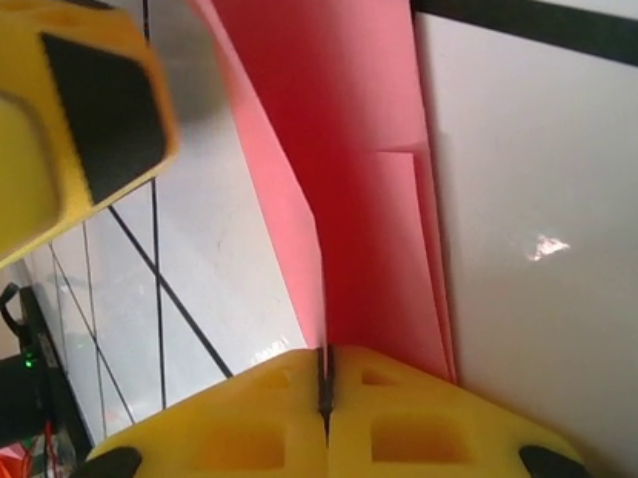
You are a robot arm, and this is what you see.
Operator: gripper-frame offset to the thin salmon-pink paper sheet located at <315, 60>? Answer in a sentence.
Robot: In the tool frame, the thin salmon-pink paper sheet located at <315, 60> is offset from the fingertips by 2 mm to the left, 47 mm up and 14 mm forward.
